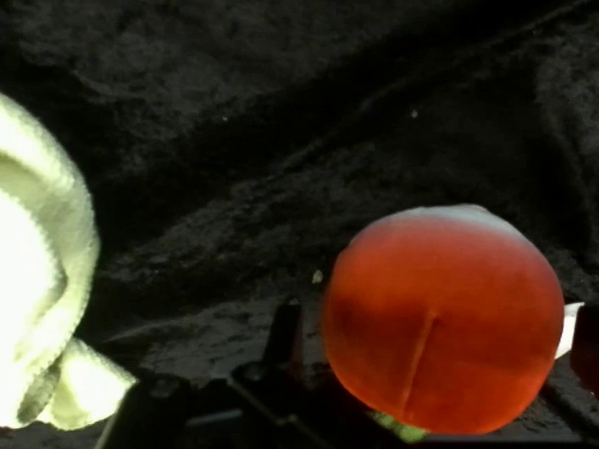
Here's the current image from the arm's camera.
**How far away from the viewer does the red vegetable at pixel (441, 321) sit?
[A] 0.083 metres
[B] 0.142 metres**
[B]

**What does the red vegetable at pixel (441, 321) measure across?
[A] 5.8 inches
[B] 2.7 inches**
[B]

